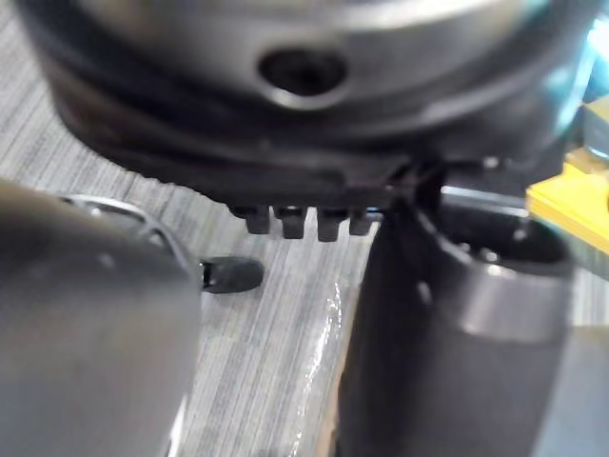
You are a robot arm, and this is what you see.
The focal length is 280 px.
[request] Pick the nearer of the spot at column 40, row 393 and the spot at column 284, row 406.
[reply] The spot at column 40, row 393, by the look of it.
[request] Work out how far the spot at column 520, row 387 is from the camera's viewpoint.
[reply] Roughly 4.7 centimeters.
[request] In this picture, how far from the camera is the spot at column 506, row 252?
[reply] Its depth is about 5.1 centimeters.
